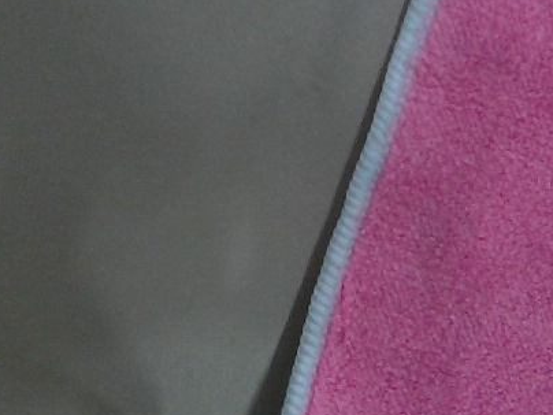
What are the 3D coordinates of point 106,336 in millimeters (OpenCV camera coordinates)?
(-49, 37, 189)

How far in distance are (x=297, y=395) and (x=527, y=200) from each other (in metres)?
0.100

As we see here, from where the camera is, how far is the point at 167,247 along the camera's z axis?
7.43 inches

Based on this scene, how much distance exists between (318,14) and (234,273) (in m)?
0.081

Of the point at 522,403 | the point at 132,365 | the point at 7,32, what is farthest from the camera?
the point at 522,403

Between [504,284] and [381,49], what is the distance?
8.9cm

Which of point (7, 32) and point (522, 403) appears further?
point (522, 403)

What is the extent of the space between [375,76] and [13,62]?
0.336ft

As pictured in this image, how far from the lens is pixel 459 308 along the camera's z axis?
21.0cm

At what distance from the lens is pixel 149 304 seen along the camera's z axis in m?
0.190

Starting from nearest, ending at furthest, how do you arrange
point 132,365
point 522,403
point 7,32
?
point 7,32
point 132,365
point 522,403

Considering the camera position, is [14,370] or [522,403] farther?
[522,403]

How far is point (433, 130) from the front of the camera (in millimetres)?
202

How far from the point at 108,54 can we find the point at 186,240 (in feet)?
0.185

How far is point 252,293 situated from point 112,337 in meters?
0.042

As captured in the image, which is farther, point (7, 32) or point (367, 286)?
point (367, 286)

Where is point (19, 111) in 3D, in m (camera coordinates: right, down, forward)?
(-0.068, -0.026, 0.175)

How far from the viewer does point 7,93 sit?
0.174 meters

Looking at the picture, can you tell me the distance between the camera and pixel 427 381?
8.32 inches

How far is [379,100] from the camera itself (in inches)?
7.72

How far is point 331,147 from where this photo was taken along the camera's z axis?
0.640ft

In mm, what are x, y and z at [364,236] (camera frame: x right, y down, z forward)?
(28, 9, 202)

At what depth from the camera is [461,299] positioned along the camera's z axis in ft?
0.688
